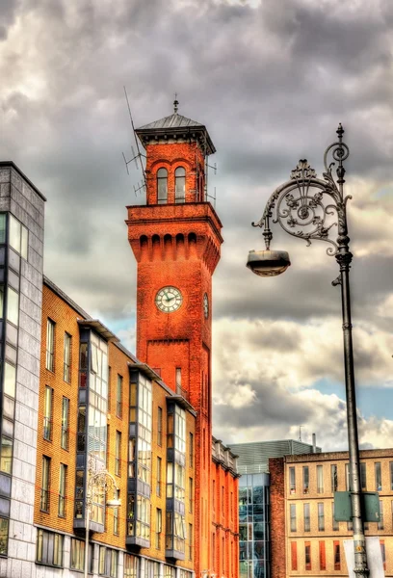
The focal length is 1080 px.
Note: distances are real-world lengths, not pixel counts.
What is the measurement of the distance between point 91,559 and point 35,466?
10401mm

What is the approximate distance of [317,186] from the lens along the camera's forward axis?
20344 mm

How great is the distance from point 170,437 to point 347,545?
195ft

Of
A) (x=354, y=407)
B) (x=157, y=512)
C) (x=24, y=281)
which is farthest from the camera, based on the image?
(x=157, y=512)

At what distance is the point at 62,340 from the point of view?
54.6 m

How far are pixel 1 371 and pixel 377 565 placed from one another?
31.4 metres

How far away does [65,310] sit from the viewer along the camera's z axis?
5544cm

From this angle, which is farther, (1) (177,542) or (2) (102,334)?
(1) (177,542)

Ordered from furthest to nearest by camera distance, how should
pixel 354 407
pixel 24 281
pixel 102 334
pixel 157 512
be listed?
pixel 157 512
pixel 102 334
pixel 24 281
pixel 354 407

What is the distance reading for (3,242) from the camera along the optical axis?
156 feet

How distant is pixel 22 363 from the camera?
4825 cm

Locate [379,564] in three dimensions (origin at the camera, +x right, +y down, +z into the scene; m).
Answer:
(2.80, 4.21, 16.41)

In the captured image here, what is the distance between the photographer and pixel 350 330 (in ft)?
61.9

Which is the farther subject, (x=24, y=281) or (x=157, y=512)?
(x=157, y=512)

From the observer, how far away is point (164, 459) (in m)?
74.0

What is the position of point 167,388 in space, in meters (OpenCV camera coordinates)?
(-2.10, 7.14, 77.00)

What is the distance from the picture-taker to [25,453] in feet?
156

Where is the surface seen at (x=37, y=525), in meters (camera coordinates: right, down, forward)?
(-7.31, 10.85, 49.31)

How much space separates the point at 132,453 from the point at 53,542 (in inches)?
579

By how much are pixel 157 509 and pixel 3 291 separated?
29.4 meters

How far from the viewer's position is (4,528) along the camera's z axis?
45.1 m

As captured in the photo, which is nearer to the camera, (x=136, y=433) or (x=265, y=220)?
(x=265, y=220)

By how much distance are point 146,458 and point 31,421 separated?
20.7 m
